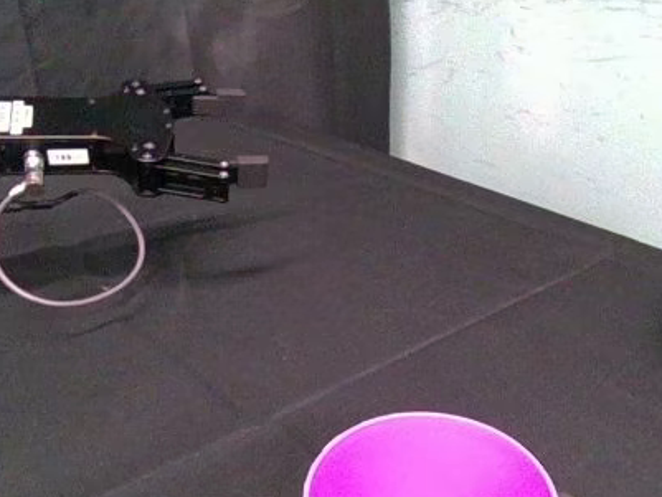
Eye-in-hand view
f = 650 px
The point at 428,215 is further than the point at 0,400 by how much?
0.22 m

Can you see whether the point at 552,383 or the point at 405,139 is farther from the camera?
the point at 405,139

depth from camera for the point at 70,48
0.78 m

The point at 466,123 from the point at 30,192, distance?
0.76 m

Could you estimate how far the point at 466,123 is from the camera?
1.00 m

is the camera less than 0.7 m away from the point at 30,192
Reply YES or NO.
YES

